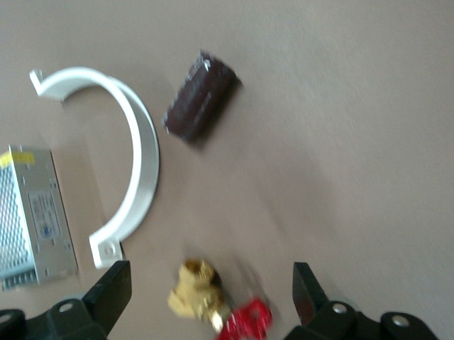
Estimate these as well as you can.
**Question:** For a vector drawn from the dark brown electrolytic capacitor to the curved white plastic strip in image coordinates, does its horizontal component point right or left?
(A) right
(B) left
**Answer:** B

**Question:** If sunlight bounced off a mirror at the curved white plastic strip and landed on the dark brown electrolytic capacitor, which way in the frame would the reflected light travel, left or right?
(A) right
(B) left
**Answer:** A

